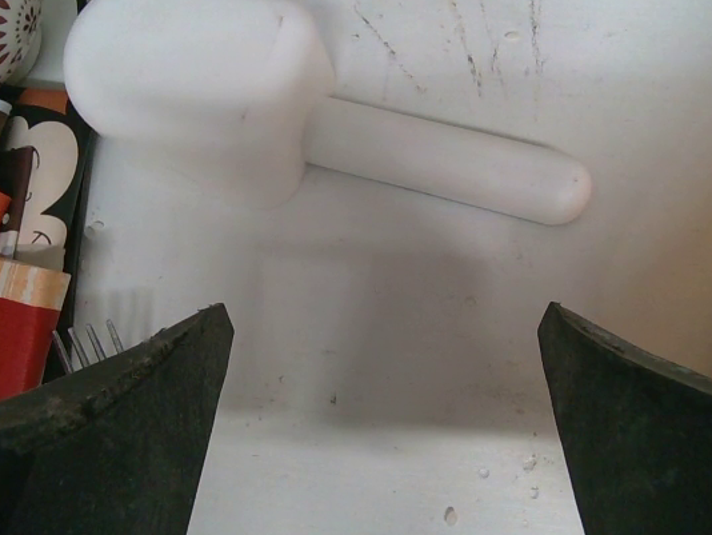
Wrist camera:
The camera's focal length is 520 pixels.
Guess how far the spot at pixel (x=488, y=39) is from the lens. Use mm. I'd estimate 201mm.
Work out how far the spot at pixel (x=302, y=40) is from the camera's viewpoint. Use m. Its depth is about 0.166m.
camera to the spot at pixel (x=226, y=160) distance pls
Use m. It's roughly 0.165m from the lens.
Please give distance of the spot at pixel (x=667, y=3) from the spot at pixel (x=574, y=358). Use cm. The distance is about 16.1cm.
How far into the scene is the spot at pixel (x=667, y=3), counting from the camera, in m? I'd estimate 0.196m.
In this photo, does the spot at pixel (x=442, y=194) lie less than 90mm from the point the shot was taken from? no
